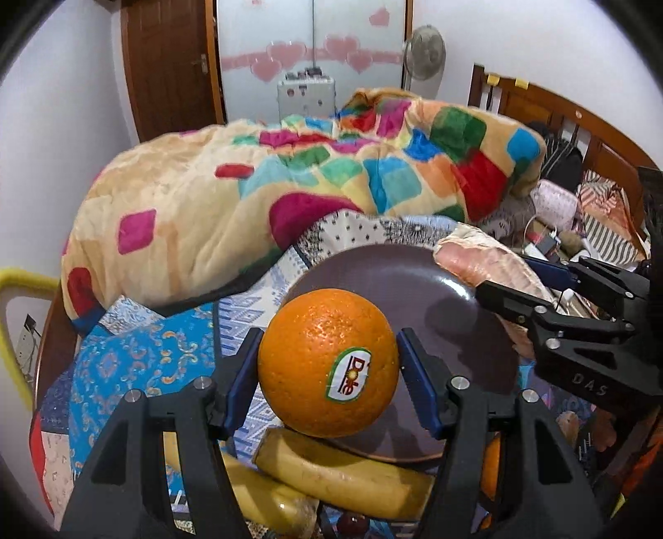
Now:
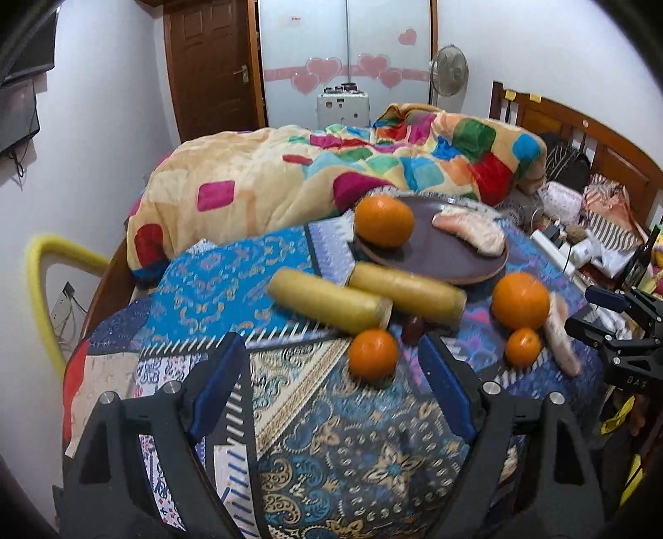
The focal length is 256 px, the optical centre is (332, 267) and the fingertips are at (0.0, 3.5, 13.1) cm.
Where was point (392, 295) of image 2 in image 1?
[318, 495]
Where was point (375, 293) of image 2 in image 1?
[294, 489]
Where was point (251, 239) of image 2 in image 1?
[151, 326]
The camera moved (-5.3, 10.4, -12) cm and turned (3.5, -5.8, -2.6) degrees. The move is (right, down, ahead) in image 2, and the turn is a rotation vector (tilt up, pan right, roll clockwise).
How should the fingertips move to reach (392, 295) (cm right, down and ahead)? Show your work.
In image 1: (318, 495)
Lens distortion: too large to triangulate
Estimated depth ~ 20.9 cm
Right of the camera ~ 5.0 cm
Down from the camera ~ 2.4 cm
Offset = (right, down, depth) - fingertips = (5.0, 2.4, 20.9) - (0.0, 3.5, 13.1) = (5.0, -1.1, 7.8) cm
Between the fingers? no
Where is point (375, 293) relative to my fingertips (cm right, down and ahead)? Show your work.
In image 1: (294, 489)
Lens distortion: too large to triangulate
Estimated depth ~ 21.5 cm
Right of the camera = (x - centre x) * depth / focal length = (375 - 332) * 21.5 / 256 = 3.6 cm
Down from the camera = (y - centre y) * depth / focal length = (293 - 267) * 21.5 / 256 = 2.2 cm
Offset = (right, down, depth) - fingertips = (3.6, 2.2, 21.5) - (0.0, 3.5, 13.1) = (3.6, -1.3, 8.4) cm
Between the fingers? no
